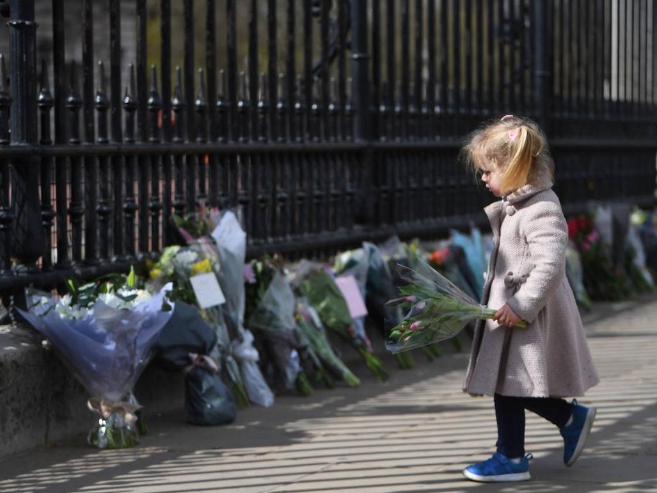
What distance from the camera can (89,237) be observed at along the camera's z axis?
41.2ft

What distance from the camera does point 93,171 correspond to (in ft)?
41.4

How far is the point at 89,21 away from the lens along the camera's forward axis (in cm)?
1266

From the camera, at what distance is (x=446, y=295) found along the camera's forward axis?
9621 millimetres

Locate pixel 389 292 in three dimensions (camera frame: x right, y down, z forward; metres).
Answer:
(0.37, 0.28, 15.72)

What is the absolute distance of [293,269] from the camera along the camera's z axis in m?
15.1

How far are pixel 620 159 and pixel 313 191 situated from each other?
10.4 m

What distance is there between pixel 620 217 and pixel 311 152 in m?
7.24

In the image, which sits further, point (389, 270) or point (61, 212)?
point (389, 270)

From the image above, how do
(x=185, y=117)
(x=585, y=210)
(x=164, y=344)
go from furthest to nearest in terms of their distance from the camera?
(x=585, y=210)
(x=185, y=117)
(x=164, y=344)

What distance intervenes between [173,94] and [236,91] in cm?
65

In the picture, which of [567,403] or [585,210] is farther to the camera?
[585,210]

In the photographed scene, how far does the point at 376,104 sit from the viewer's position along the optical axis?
17.8 metres

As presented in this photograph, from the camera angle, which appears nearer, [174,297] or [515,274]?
[515,274]

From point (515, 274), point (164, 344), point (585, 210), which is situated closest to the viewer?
point (515, 274)

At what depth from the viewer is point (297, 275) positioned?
14776 millimetres

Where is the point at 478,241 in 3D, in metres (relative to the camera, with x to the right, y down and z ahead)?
(1.05, -0.04, 17.94)

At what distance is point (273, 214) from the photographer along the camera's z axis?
1554 cm

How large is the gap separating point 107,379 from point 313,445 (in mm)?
967

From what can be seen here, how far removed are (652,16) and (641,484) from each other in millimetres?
17802

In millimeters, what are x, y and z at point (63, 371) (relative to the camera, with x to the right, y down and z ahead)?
(-1196, 561, 11512)

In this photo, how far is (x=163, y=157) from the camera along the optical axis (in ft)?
44.9

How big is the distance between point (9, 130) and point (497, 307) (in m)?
2.93
